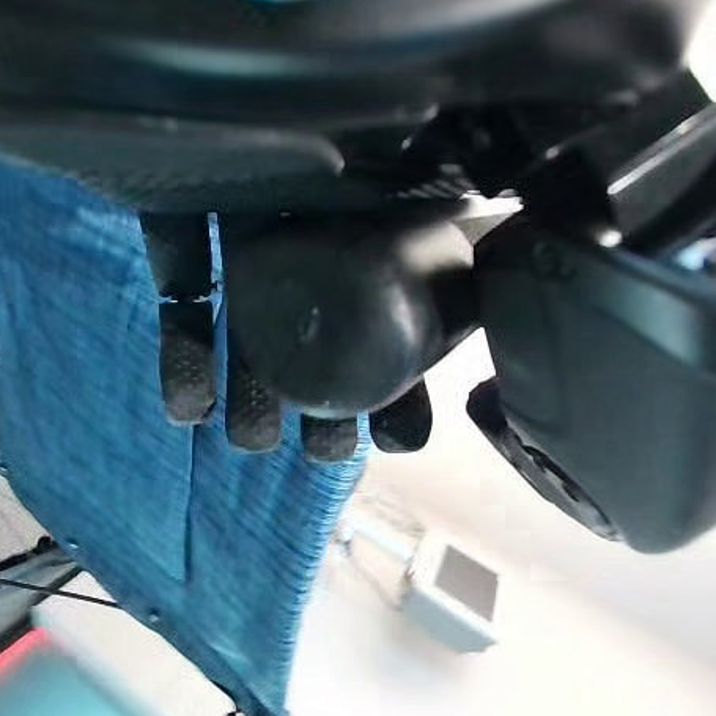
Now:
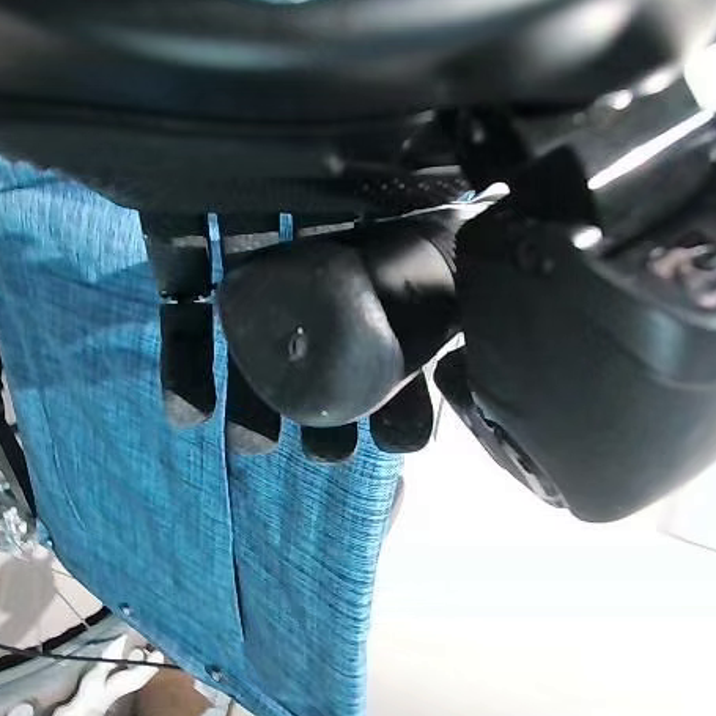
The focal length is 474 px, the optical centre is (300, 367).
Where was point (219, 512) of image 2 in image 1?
[180, 466]
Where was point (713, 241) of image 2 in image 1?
on the gripper
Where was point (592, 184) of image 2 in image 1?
moved
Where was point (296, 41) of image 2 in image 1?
on the gripper
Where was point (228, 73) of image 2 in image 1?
on the gripper
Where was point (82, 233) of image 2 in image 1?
hidden
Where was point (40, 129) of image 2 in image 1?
on the gripper
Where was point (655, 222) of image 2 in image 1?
on the gripper
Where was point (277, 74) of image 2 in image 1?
on the gripper
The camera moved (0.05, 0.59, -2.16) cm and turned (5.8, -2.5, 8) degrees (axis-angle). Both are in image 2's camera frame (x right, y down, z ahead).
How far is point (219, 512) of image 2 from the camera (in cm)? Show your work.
In image 1: (180, 466)
Lens distortion: small
Without the rotation = (180, 466) rotated by (-5.8, 2.5, -8) degrees = (217, 531)
Shift in y = 531 - 512 = 19 px
Pixels from centre = 531 - 367 = 164 px
Depth = (focal length * move down - pixels from centre * move ahead) / shift = (474 * 0.59 - 164 * (-2.16)) / 19 = (279.66 - (-354.24)) / 19 = 633.9 / 19 = 33.4 cm
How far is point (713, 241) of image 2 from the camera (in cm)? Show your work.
In image 1: it moves with the camera, so can't triangulate
Estimated depth ~ 5.2 cm
